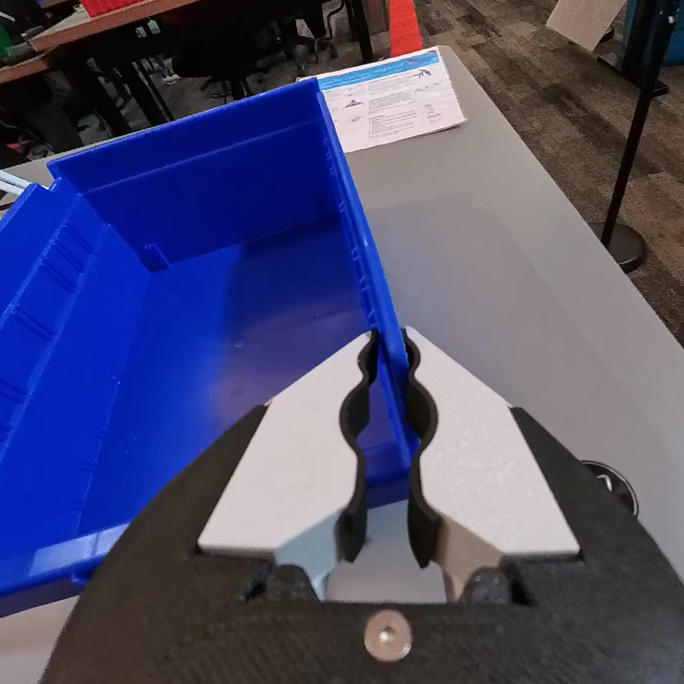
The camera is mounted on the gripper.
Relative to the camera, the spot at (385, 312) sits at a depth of 13 centimetres.
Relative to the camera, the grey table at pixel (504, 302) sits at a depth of 25 centimetres.
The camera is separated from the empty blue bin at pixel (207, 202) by 35 centimetres.
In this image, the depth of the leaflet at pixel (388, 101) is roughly 52 centimetres.
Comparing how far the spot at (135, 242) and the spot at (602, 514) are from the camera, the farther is the spot at (135, 242).
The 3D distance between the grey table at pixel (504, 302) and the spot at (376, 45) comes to 380 centimetres.
